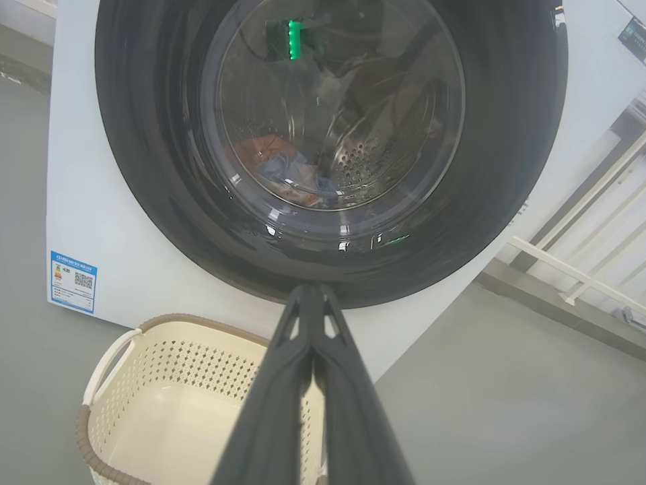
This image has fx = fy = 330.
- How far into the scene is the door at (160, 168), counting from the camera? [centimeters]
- Depth: 35.7 centimeters.
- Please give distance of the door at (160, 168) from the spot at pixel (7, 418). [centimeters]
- Approximately 36.7 centimeters.
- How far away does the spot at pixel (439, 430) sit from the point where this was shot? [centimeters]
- 67.8 centimeters, roughly.
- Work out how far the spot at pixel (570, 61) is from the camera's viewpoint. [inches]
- The camera is 12.6 inches from the spot at pixel (570, 61).
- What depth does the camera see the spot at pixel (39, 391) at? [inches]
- Maybe 16.6 inches.
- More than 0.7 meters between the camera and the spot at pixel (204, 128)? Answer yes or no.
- No
